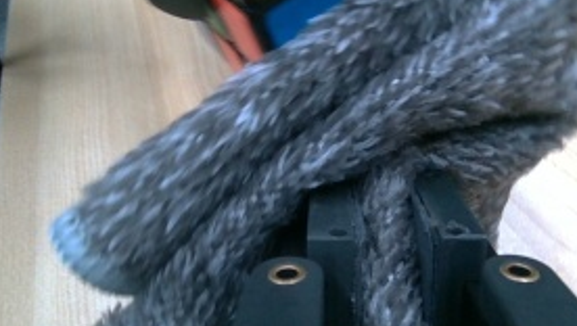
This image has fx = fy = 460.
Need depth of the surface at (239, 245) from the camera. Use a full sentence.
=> From where the picture was taken, the surface at (239, 245) is about 0.084 m away.
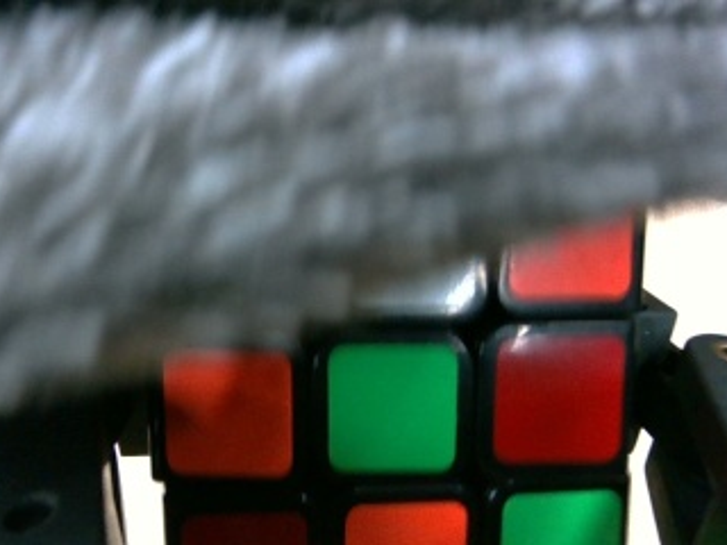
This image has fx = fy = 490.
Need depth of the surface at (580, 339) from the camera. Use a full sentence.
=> From where the picture was taken, the surface at (580, 339) is about 0.070 m away.
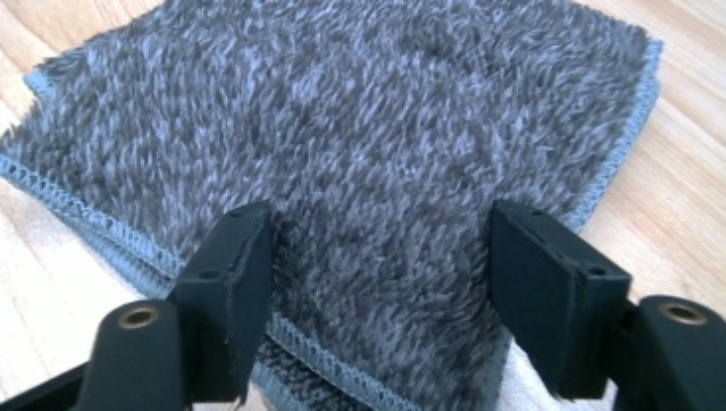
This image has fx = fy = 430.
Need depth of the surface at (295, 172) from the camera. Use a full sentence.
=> From where the picture was taken, the surface at (295, 172) is about 0.103 m away.
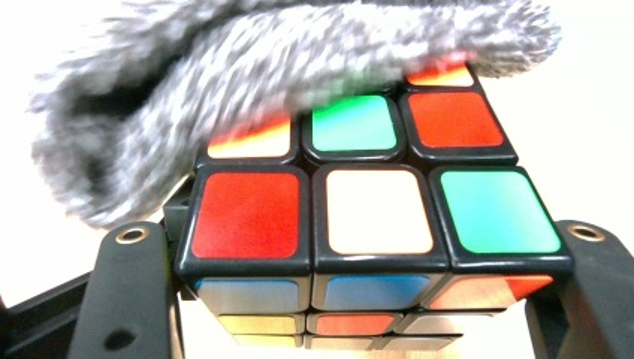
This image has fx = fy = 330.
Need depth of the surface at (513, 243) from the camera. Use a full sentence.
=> From where the picture was taken, the surface at (513, 243) is about 0.059 m away.
